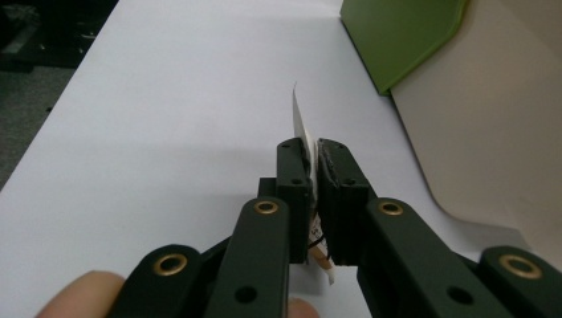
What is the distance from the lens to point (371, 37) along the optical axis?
8.53 inches

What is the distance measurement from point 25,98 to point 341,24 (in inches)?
45.86

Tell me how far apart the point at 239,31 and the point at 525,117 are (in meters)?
0.198

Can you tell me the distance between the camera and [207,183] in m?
0.141

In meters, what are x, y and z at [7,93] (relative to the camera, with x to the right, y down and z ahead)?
(-0.932, -0.225, 0.974)

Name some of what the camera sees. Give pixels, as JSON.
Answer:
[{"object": "thin white sachet", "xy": [304, 130]}]

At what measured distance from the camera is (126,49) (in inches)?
7.67

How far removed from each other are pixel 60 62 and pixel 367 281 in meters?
1.393

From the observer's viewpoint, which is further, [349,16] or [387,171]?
[349,16]

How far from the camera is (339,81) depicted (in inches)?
8.36

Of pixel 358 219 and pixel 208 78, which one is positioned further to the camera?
pixel 208 78

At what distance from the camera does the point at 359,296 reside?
0.119 meters

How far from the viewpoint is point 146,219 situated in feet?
0.409

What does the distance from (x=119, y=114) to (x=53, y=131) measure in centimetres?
3.1

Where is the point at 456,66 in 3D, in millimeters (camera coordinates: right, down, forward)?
(88, -47, 144)

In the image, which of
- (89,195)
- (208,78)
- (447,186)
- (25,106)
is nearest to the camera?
(89,195)

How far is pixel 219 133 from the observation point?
16.2 centimetres

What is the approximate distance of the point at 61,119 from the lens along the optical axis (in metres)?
0.150
